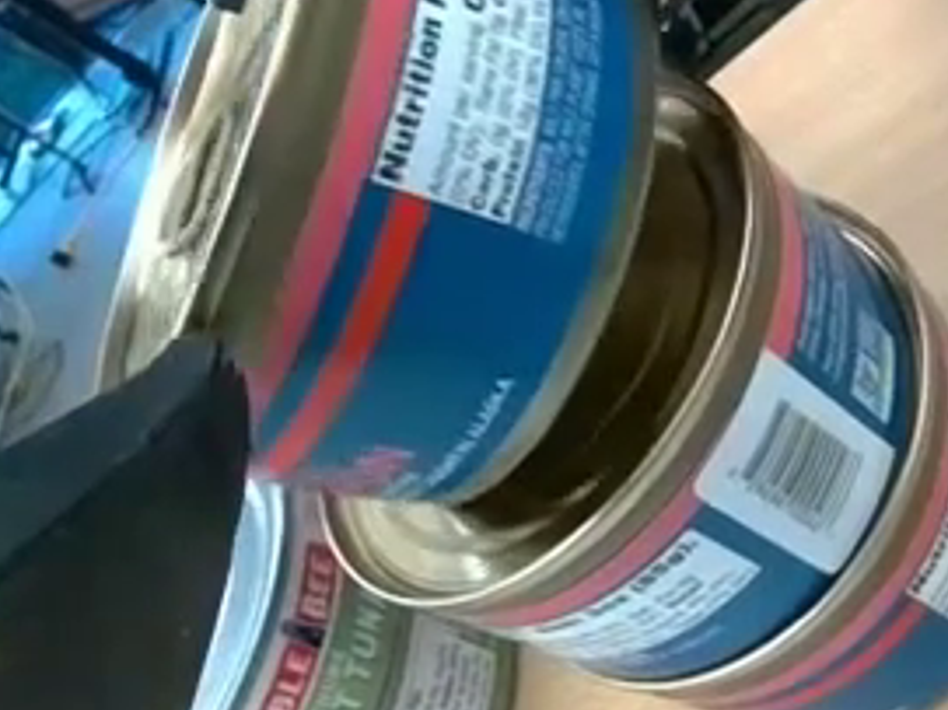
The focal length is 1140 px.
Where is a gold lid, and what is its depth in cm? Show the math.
Position in the image: (460, 557)
Endpoints: (417, 604), (755, 185)
Size in pixels = √((755 - 417)² + (604 - 185)²) = 538 px
True size ≈ 7.0 cm
Depth = focal length · true size / size in pixels = 1140 · 7.0 / 538 = 14.8 cm
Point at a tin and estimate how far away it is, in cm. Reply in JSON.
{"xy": [390, 215], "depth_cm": 11.8}
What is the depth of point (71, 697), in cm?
7.1
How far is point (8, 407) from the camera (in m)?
3.521
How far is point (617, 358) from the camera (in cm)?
13.9
